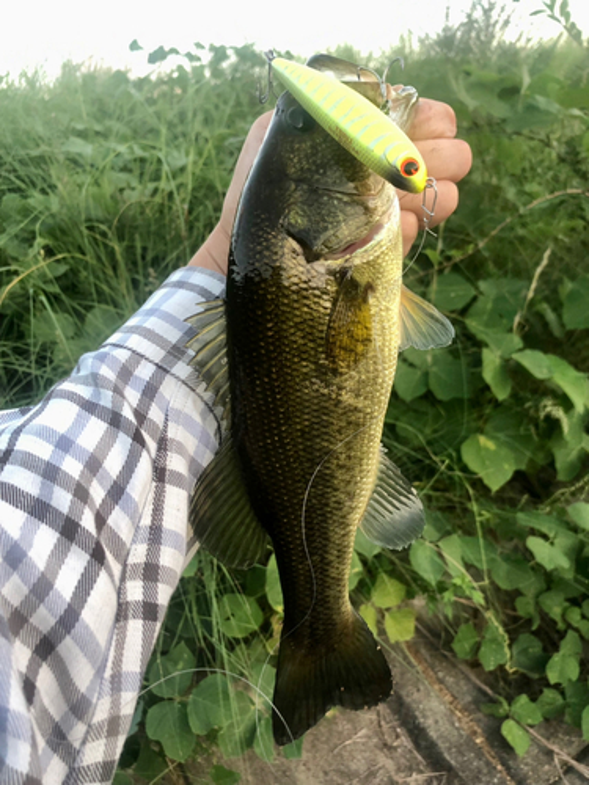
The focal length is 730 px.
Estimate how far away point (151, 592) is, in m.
0.392
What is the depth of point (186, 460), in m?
0.429
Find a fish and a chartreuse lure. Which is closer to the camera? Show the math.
Fish: pixel (311, 399), depth: about 36.9 cm
Chartreuse lure: pixel (355, 124), depth: about 28.9 cm
Comparison: 28.9 < 36.9
Answer: chartreuse lure
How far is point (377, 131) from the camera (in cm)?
28.5
